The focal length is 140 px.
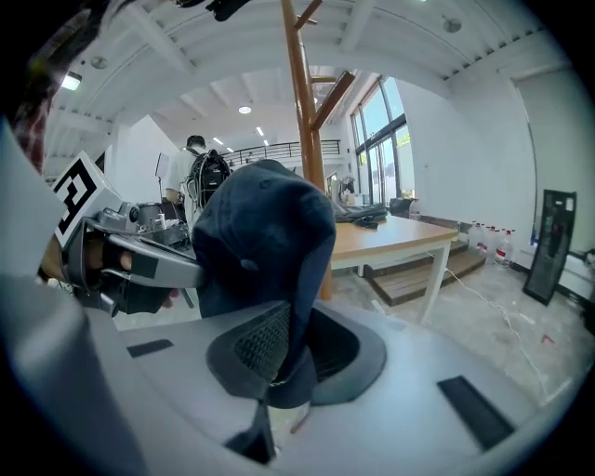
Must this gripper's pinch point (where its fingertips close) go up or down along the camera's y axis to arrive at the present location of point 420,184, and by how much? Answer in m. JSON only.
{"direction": "up", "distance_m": 1.127}

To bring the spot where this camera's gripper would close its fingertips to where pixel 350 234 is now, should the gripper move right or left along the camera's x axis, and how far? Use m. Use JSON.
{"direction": "right", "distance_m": 0.232}

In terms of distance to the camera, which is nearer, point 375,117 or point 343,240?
point 343,240

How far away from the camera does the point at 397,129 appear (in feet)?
9.312

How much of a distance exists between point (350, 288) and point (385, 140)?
459.4cm

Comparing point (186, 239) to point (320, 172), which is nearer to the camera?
point (320, 172)

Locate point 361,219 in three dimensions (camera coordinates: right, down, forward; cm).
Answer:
(34.8, -8.3, 75.4)

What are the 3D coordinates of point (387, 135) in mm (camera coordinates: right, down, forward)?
(2627, -2983, 3283)

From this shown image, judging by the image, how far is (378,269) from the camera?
1314 millimetres

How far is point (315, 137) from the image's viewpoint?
187mm

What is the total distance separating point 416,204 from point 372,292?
8.523ft

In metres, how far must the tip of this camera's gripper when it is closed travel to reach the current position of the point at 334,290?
1.493

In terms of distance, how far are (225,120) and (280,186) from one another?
6.872m

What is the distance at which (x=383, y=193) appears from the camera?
4229mm

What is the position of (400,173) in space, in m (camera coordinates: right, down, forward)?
(2.830, -1.723, 3.271)

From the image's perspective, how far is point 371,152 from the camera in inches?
172.41

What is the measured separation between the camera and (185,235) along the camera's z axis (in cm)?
127.6

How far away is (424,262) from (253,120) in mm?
6793

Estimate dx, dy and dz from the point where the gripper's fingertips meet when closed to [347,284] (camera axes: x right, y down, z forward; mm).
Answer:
(546, 520, 1388)

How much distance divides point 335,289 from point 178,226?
183.0cm

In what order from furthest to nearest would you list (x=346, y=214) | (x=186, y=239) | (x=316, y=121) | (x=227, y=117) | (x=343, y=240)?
(x=227, y=117)
(x=186, y=239)
(x=346, y=214)
(x=343, y=240)
(x=316, y=121)

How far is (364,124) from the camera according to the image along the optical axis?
165.17 inches

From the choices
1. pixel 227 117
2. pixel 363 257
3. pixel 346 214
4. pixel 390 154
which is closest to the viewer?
pixel 363 257

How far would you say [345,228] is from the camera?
0.731 m

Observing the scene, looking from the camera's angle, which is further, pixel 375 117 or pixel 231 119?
pixel 231 119

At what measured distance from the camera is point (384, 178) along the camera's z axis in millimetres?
4033

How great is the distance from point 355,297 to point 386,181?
4.238m
